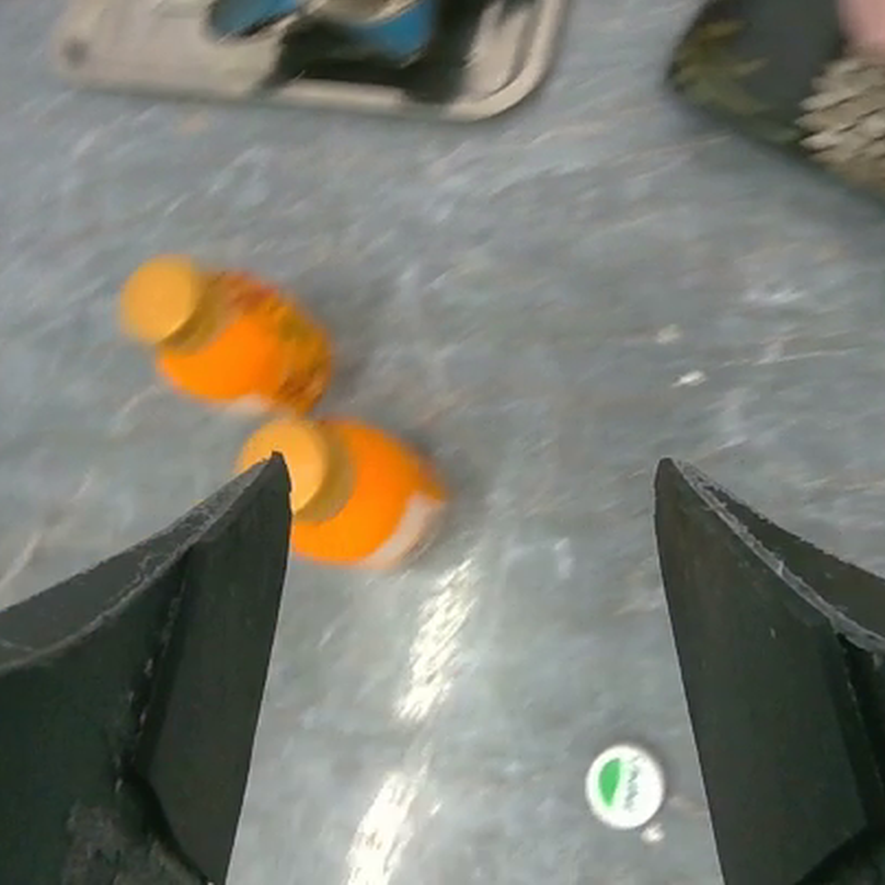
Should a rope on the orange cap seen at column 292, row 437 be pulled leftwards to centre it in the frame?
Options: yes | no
no
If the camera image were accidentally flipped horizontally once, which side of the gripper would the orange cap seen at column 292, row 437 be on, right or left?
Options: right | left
right
